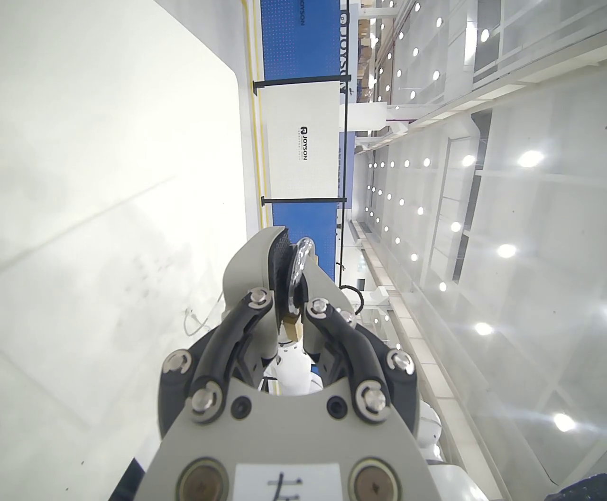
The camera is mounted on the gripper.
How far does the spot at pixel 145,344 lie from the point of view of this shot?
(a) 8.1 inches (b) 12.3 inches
(b)
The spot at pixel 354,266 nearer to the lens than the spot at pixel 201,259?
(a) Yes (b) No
(b)
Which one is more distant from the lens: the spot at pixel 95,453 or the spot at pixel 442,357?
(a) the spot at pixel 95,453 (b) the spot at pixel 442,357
(b)
